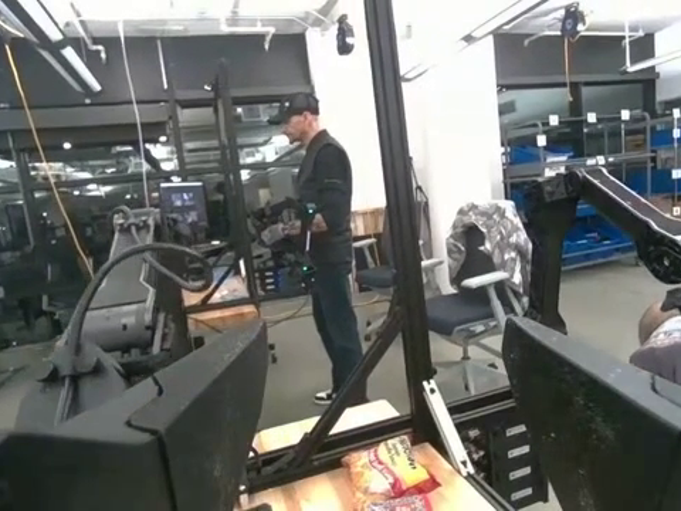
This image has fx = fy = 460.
Operator: Estimate the camera's range to the surface at (256, 71). [m] A rough figure will do.
Robot: 4.9 metres
Operator: Estimate the camera's range to the surface at (173, 66). [m] A rough figure will do.
Robot: 4.6 metres
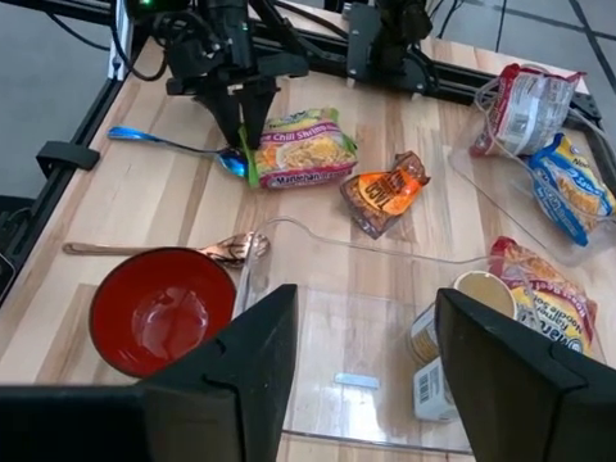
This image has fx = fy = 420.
Operator: Estimate the camera's range to the surface at (401, 117). [m] A rough figure will do.
Robot: 0.6 metres
Operator: Estimate the camera's range to the surface at (7, 105). [m] A rough figure will do.
Robot: 1.6 metres
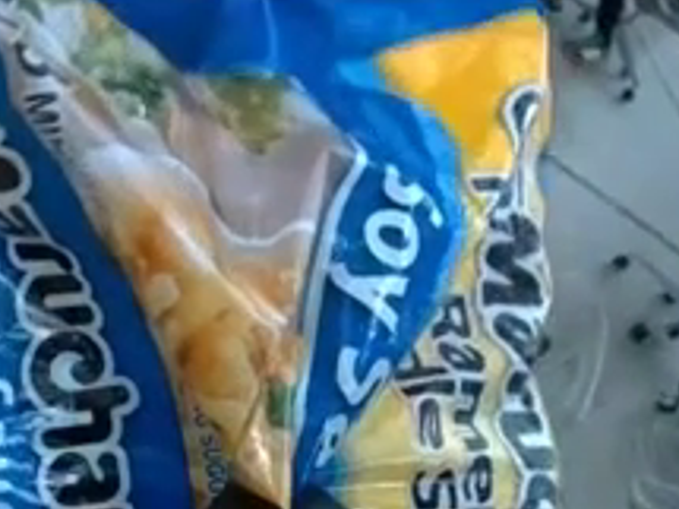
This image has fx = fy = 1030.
Operator: Estimate the camera's range to the surface at (573, 162). [m] A rough figure will do.
Robot: 4.5 metres
Operator: Estimate the camera's range to the surface at (317, 428). [m] A rough figure will do.
Robot: 0.1 metres
